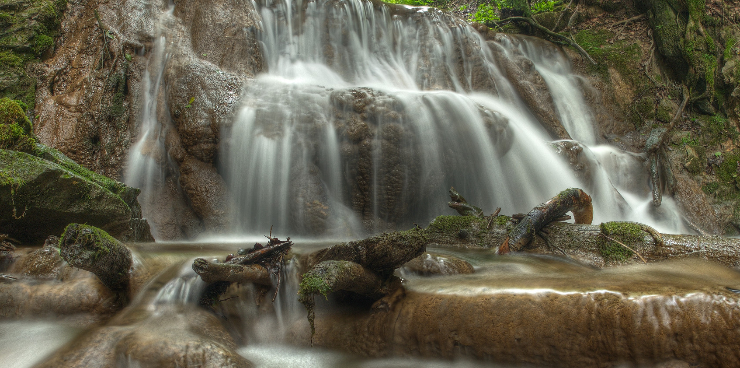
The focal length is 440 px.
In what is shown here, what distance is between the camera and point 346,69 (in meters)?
9.15

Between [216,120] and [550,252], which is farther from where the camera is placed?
[216,120]

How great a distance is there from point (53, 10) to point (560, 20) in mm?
10604

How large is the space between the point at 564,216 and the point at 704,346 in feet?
8.44

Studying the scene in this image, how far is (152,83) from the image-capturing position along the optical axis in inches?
303

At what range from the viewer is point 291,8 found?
9323mm

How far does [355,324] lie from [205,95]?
4.78 metres

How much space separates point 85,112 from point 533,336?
7267 mm

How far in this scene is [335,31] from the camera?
947 centimetres

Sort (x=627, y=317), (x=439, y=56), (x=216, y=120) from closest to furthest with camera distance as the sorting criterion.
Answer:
(x=627, y=317) → (x=216, y=120) → (x=439, y=56)

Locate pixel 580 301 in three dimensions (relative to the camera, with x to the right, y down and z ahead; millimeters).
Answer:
(1260, 699, 2529)

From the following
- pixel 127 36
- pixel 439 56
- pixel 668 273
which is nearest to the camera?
pixel 668 273

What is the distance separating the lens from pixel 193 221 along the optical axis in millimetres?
6599

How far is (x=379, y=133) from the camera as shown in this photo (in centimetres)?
635

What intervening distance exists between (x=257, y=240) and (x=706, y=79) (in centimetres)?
848

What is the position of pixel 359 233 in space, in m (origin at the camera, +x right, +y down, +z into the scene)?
(-0.13, 0.71, 6.29)

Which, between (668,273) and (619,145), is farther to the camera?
(619,145)

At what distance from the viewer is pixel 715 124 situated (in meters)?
7.53

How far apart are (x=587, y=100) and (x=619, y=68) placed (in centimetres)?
109

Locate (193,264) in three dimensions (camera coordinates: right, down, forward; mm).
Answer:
(-1202, 551, 3130)

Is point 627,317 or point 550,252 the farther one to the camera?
point 550,252

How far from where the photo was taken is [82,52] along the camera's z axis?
775 cm

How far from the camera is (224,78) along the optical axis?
700 centimetres
